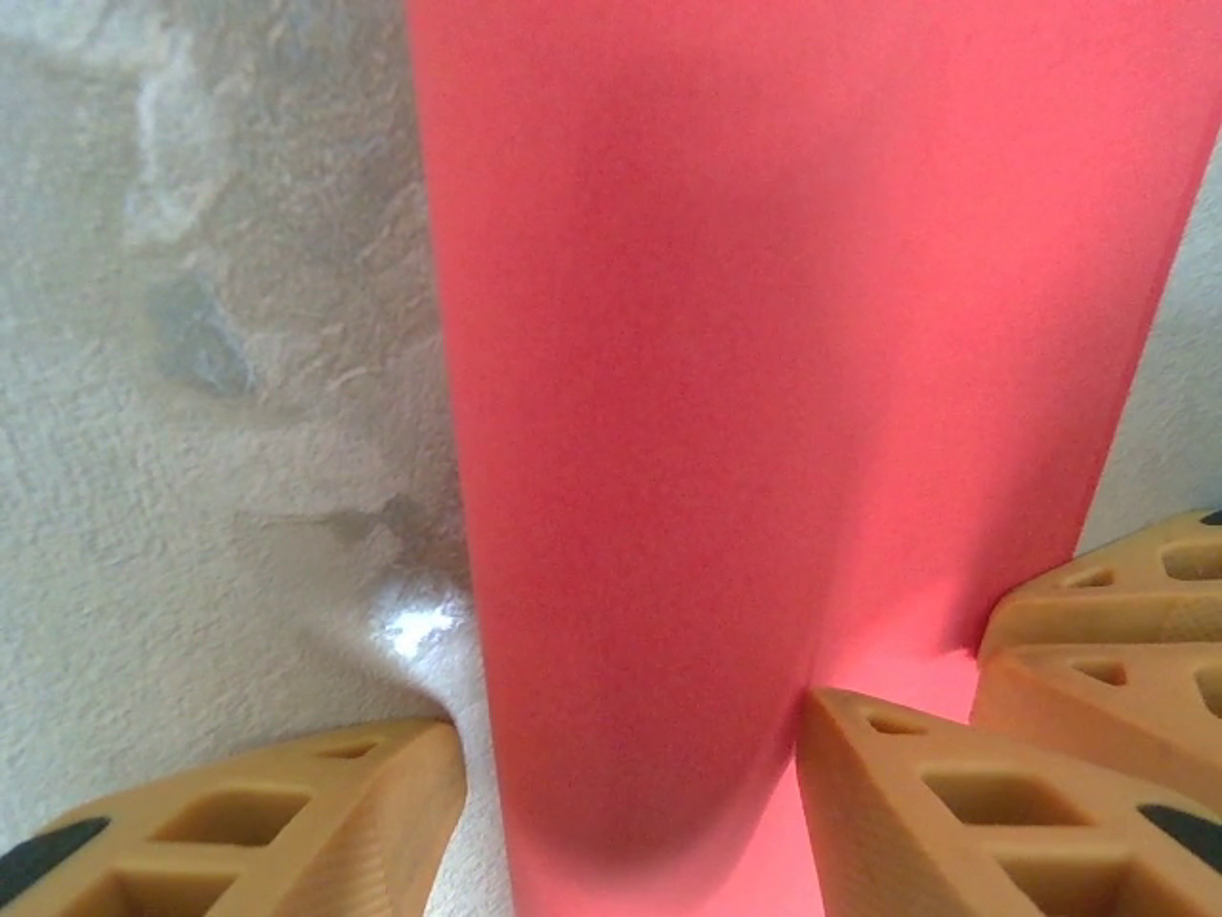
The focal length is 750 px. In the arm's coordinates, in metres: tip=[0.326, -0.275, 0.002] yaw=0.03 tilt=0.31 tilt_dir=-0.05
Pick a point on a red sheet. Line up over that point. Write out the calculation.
Red sheet: at (804, 272)
Going straight down, the gripper lands at: (609, 725)
Offset right in the picture ≈ 0.019 m
Offset up in the picture ≈ 0.056 m
Picture right, in the arm's axes = (cos(yaw), sin(yaw)) = (cos(0.03), sin(0.03)) = (1.000, 0.030)
Picture up, in the arm's axes = (-sin(yaw), cos(yaw)) = (-0.030, 1.000)
Move = offset right × picture right + offset up × picture up = 0.019 × (1.000, 0.030) + 0.056 × (-0.030, 1.000) = (0.017, 0.057) m
Goal = tip + move = (0.326, -0.275) + (0.017, 0.057) = (0.343, -0.218) m
Distance to move = √(0.017² + 0.057²) = 0.059 m
Lined up to begin with (within 0.02 m)? 0.059 ≥ 0.02, so no
